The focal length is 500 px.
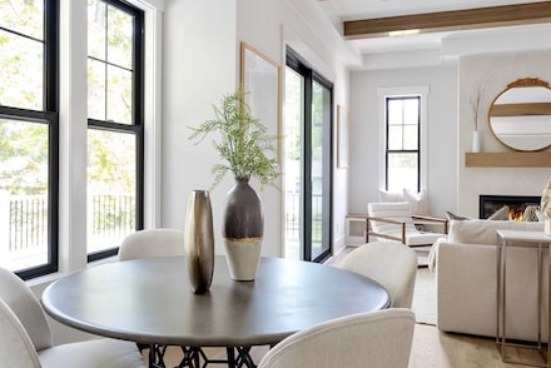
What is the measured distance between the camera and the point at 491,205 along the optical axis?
22.6ft

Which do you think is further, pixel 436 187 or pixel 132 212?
pixel 436 187

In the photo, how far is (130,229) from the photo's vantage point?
326 cm

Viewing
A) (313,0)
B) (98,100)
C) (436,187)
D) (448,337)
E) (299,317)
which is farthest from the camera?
(436,187)

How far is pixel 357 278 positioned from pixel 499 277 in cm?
191

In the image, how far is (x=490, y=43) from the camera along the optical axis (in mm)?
6658

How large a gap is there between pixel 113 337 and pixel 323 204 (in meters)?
5.27

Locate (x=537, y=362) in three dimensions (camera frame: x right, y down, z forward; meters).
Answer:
(1.59, 1.09, 3.22)

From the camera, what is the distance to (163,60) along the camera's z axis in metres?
3.38

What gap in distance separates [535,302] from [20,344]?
3.24 m

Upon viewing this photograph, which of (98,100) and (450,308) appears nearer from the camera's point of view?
(98,100)

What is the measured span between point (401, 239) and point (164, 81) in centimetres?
381

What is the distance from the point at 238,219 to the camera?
182 cm

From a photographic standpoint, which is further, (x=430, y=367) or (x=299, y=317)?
(x=430, y=367)

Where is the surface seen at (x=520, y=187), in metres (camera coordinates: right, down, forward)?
(3.16, 0.03, 6.76)

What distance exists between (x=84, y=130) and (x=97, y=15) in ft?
2.50

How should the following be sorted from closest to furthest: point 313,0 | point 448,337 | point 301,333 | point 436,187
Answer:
point 301,333 < point 448,337 < point 313,0 < point 436,187

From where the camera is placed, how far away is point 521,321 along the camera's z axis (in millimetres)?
3511

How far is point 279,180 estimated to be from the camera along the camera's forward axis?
3.97m

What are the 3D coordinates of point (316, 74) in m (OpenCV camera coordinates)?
(0.47, -1.27, 5.80)

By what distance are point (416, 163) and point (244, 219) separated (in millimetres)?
6375

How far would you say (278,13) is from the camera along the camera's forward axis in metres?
4.09

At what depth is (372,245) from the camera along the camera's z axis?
91.6 inches
